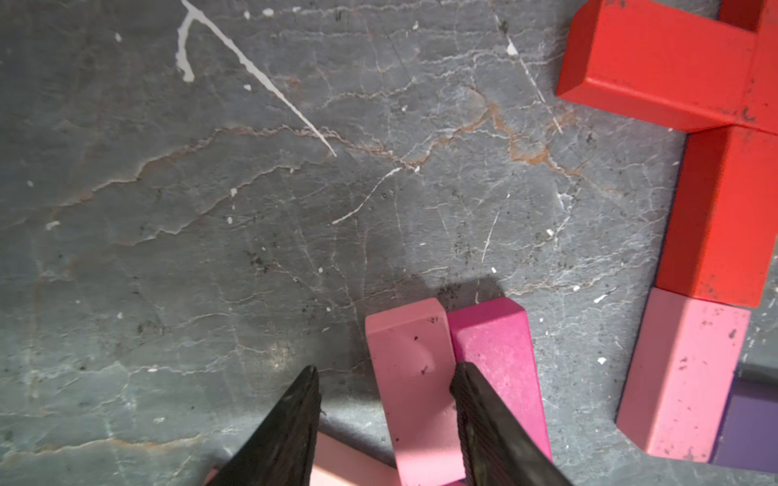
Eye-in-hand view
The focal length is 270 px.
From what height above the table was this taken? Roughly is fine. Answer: The camera is 4 inches above the table.
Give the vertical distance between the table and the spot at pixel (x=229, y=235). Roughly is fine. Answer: The spot at pixel (x=229, y=235) is 0 inches above the table.
